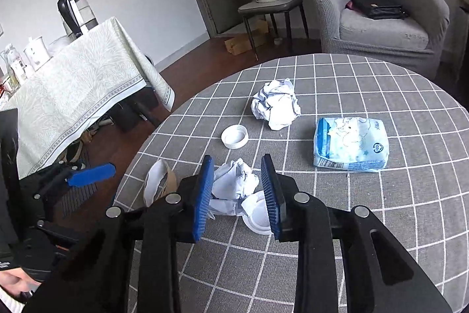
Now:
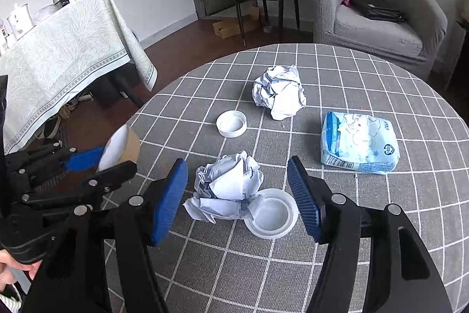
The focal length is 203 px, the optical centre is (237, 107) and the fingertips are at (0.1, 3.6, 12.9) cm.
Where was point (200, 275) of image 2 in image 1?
[206, 267]
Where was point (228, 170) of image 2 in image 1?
[223, 174]
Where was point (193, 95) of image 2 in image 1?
[202, 114]
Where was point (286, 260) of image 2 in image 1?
[280, 253]
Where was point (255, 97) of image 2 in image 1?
[254, 111]
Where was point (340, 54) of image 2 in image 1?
[337, 61]
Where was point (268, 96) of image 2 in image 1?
[265, 110]
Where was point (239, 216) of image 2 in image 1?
[235, 213]
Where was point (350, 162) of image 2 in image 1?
[340, 162]
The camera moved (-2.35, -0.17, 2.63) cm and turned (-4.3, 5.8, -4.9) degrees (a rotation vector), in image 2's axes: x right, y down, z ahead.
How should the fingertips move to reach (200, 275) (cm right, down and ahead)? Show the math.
In image 1: (206, 267)
Lens distortion: too large to triangulate
Estimated depth ≈ 10.9 cm
Right of the camera ≈ -2.7 cm
Down from the camera ≈ 12.3 cm
From the fingertips = (right, down, depth) - fingertips = (-2.7, 12.3, 10.9) - (0.1, 3.6, 12.9) = (-2.8, 8.7, -2.0) cm
Would closing now pinch that exact spot? no
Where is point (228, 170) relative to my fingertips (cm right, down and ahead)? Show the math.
In image 1: (223, 174)
Lens distortion: small
With the camera's turn undone = (223, 174) rotated by (4.3, -5.8, 4.9) degrees = (198, 156)
Disparity in x = 198 - 228 = -30 px
Pixels from centre = 198 - 237 = -39 px
Depth = (focal length · move right - pixels from centre · move ahead) / disparity = (203 · (-2.35) - (-39) · 2.63) / (-30) = (-477.05 - (-102.57)) / (-30) = -374.48 / (-30) = 12.5 cm
Right of the camera ≈ -0.5 cm
Down from the camera ≈ 4.1 cm
From the fingertips = (right, down, depth) - fingertips = (-0.5, 4.1, 12.5) - (0.1, 3.6, 12.9) = (-0.6, 0.5, -0.4) cm
Would closing now pinch that exact spot? yes
